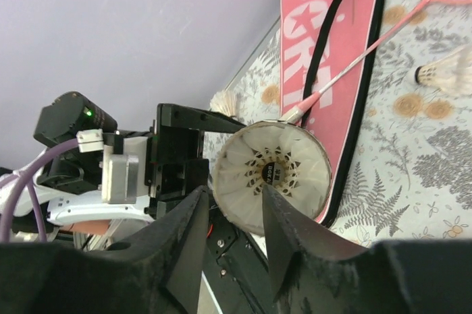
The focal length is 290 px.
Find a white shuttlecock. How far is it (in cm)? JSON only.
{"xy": [272, 172], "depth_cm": 18.4}
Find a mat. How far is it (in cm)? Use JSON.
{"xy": [433, 152], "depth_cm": 39.3}
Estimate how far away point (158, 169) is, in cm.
30.0
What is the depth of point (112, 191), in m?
0.238
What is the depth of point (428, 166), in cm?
39.2
